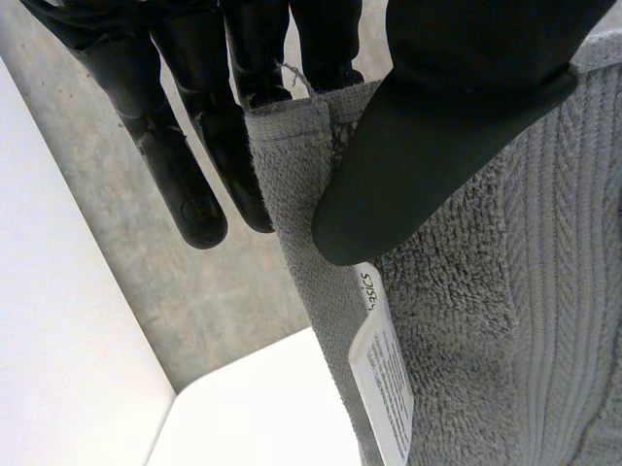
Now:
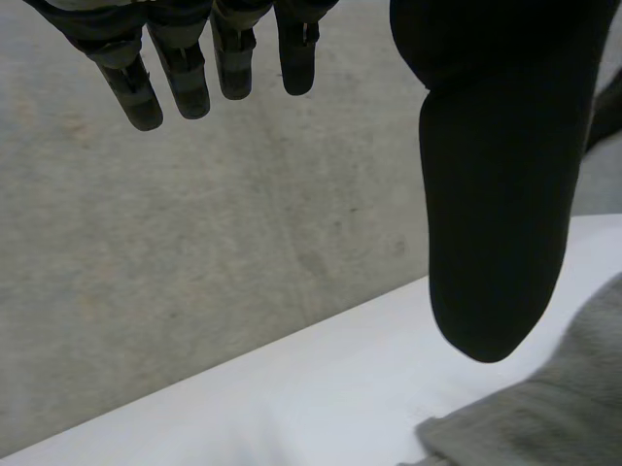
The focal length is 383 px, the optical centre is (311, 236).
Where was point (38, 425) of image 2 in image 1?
[243, 344]
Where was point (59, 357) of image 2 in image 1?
[250, 296]
